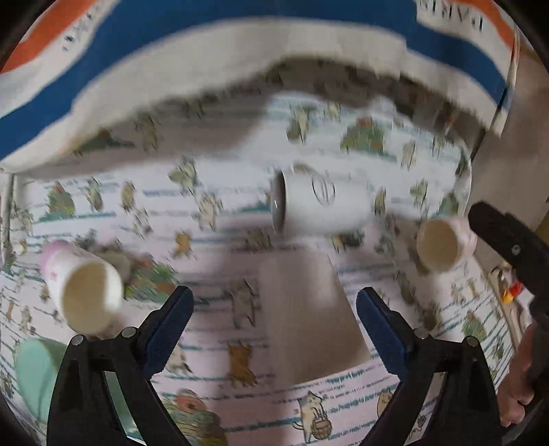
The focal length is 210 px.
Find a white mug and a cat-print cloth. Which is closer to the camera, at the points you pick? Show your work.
White mug: at (322, 205), depth ≈ 22.3 cm
Cat-print cloth: at (212, 343), depth ≈ 16.8 cm
Comparison: 16.8 < 22.3
Answer: cat-print cloth
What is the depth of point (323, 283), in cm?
15.5
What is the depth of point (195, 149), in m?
0.24
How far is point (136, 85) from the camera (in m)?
0.10
